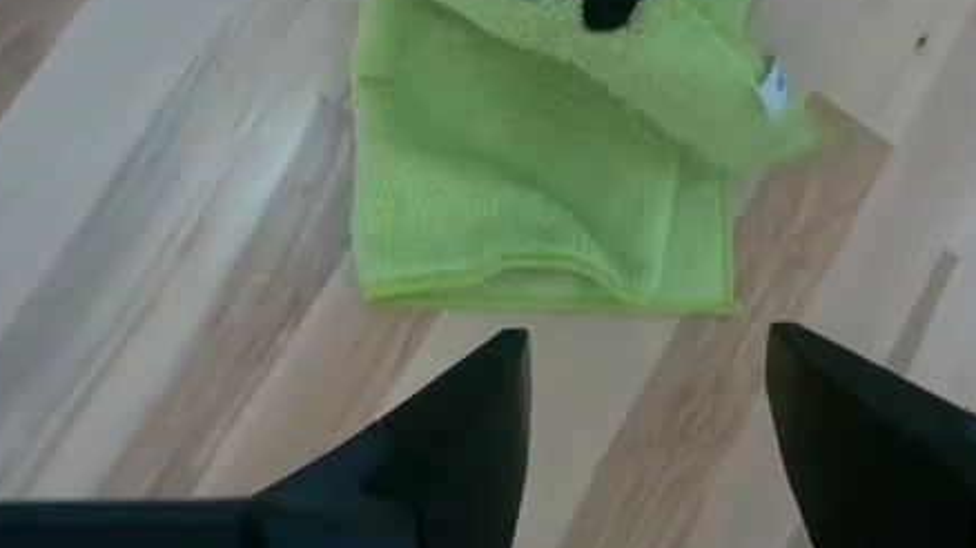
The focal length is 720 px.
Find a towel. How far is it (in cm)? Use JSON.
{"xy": [555, 137], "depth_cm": 29.4}
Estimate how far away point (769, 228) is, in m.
0.310
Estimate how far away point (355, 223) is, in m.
0.277
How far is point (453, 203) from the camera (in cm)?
27.7
